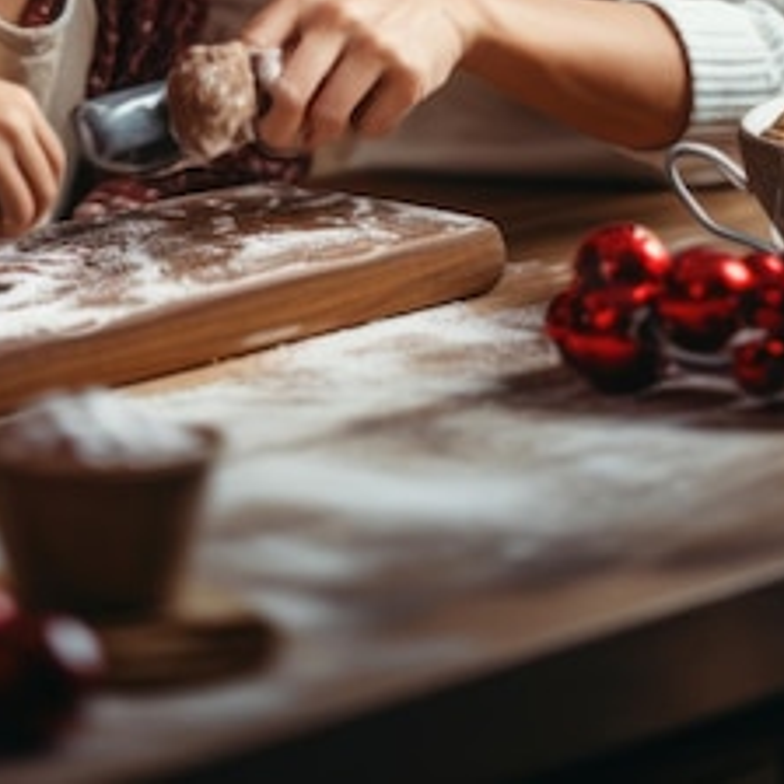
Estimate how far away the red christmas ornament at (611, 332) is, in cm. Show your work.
Edges: (547, 335), (660, 335)
Physical span ≈ 4.4 cm
Span in pixels = 660 − 547 = 113 px
Focal length ≈ 5140 px
Distance = focal length × physical span / span in pixels = 5140 × 4.4 / 113 = 200.1 cm
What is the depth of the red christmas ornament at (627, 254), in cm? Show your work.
Edges: (574, 258), (670, 258)
Physical span ≈ 3.8 cm
Span in pixels = 670 − 574 = 96 px
Distance = focal length × physical span / span in pixels = 5140 × 3.8 / 96 = 203.5 cm
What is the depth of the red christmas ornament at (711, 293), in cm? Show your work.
Edges: (706, 245), (706, 355)
Physical span ≈ 4.3 cm
Span in pixels = 355 − 245 = 110 px
Distance = focal length × physical span / span in pixels = 5140 × 4.3 / 110 = 200.9 cm
